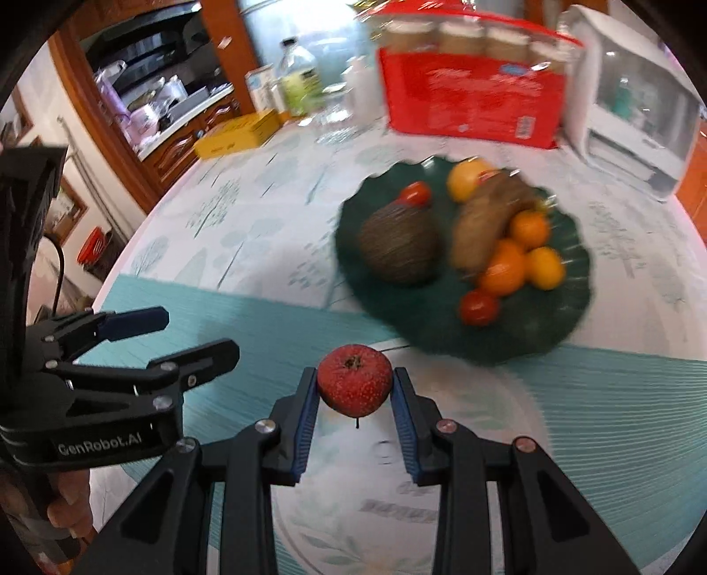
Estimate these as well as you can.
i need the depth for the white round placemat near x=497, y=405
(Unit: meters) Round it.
0.16 meters from the camera.
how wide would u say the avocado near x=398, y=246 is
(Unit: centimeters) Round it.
roughly 6 centimeters
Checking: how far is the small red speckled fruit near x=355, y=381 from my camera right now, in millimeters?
About 103 millimeters from the camera.
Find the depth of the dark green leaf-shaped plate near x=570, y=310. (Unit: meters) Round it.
That's 0.16 meters.
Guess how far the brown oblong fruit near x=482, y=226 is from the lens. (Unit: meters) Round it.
About 0.16 meters.
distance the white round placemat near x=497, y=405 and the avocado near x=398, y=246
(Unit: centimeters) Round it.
Somewhere around 13 centimeters.
